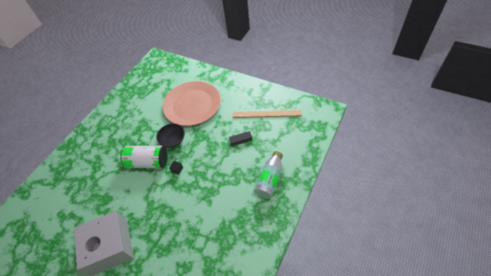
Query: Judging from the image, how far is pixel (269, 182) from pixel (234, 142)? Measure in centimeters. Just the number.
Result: 19
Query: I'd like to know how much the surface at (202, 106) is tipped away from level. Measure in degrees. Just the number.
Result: 0
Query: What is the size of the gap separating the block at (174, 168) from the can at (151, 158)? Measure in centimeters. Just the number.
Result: 2
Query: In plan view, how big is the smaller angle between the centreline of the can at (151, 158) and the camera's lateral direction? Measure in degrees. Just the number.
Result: 4
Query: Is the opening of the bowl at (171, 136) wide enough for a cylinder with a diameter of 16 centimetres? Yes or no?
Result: No
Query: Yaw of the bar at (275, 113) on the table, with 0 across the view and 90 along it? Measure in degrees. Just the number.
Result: 2
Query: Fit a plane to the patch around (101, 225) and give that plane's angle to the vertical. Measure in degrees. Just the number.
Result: 89
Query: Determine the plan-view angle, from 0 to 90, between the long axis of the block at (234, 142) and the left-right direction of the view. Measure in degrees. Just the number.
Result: 16
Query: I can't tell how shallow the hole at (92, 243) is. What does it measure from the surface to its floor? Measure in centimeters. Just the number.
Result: 4
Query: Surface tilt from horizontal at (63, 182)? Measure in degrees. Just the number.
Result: 0
